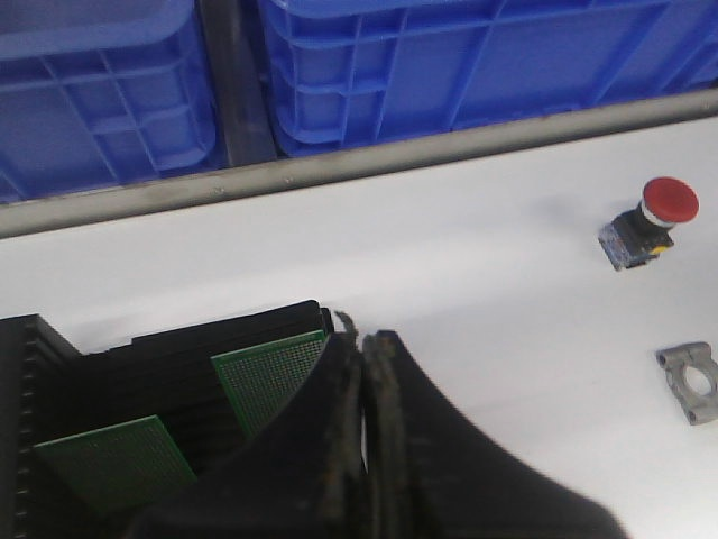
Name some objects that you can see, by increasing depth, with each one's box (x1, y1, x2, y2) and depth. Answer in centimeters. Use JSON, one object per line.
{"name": "green circuit board", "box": [34, 415, 196, 515], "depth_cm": 29.2}
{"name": "green circuit board", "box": [212, 330, 326, 438], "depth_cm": 30.2}
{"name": "blue plastic bin", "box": [0, 0, 215, 202], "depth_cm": 32.6}
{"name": "blue plastic bin", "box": [258, 0, 718, 155], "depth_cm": 37.2}
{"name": "gray metal bracket", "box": [656, 342, 718, 424], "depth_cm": 38.1}

